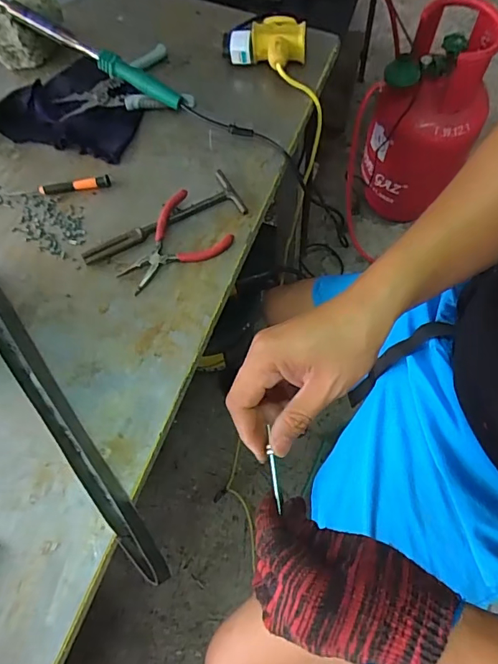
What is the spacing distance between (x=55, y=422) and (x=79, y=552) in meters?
0.148

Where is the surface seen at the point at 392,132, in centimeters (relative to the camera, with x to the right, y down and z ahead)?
(39.5, -53.7, 126.2)

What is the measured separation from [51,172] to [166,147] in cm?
16.7

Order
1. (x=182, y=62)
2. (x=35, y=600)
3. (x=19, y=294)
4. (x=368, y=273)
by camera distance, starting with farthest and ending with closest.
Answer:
(x=182, y=62) → (x=19, y=294) → (x=35, y=600) → (x=368, y=273)

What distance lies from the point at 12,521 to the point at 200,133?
0.574 metres

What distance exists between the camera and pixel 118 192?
685 millimetres

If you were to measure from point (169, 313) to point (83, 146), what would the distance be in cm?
29.4

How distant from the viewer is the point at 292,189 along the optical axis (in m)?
0.918

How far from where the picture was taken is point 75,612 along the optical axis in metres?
0.478

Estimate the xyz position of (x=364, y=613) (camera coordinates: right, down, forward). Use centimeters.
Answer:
(7.0, 17.0, 25.5)

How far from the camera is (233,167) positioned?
0.692 m

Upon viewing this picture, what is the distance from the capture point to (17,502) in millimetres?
529

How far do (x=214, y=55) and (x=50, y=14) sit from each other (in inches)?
9.47

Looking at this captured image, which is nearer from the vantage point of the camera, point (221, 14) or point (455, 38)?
point (221, 14)

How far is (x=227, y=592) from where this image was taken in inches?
44.67

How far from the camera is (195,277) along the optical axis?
625mm

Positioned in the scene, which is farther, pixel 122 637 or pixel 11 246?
pixel 122 637

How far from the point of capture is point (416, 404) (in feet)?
1.572

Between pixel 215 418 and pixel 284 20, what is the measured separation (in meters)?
0.936

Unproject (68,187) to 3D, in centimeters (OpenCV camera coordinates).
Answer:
(-24.8, -19.9, 69.0)

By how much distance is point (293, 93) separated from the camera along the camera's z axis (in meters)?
0.752

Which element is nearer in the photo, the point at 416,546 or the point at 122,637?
the point at 416,546

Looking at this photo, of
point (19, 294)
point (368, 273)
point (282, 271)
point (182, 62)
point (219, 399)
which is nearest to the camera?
point (368, 273)
